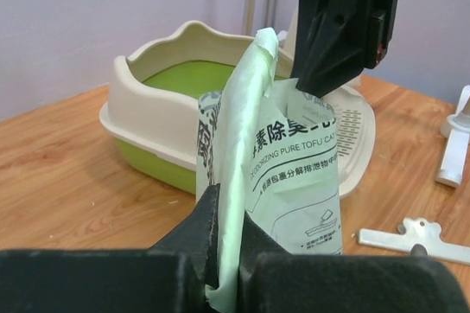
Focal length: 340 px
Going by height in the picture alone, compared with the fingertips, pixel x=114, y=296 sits lower.
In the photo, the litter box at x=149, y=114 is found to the left of the gripper.
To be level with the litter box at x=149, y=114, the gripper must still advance 21.0cm.
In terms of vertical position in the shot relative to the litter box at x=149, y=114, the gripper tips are further down.
